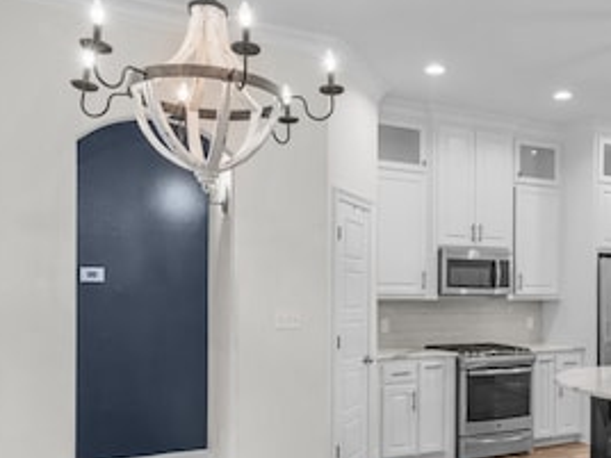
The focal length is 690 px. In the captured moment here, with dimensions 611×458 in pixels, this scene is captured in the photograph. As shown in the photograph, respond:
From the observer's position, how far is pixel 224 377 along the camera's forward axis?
4.40m

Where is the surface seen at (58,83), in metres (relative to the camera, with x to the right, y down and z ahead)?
(-1.19, -0.71, 3.77)

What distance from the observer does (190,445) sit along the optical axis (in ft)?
16.9

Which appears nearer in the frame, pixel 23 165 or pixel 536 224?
pixel 23 165

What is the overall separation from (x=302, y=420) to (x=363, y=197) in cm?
158

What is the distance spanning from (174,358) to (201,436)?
61 cm

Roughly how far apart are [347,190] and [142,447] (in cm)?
232

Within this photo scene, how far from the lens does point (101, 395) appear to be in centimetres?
496

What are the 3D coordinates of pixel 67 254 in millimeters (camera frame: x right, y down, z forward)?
(-1163, 138, 3738)

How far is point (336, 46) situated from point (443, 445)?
306 cm

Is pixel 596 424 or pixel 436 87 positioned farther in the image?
pixel 436 87

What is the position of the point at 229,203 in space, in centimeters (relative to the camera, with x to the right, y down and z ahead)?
(-41, -14, 416)

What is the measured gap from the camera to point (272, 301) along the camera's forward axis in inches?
161

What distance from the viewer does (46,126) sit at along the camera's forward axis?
12.3ft

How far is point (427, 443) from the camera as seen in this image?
17.0 ft

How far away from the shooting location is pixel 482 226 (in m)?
5.72

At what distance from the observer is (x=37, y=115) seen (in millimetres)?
3729

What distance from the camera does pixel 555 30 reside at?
3967mm

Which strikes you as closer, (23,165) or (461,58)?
(23,165)

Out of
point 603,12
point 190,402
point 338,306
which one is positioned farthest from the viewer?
point 190,402

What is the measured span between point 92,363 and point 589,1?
152 inches

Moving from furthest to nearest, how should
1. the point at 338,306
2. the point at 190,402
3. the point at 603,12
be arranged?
the point at 190,402
the point at 338,306
the point at 603,12

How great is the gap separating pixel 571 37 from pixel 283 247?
213cm
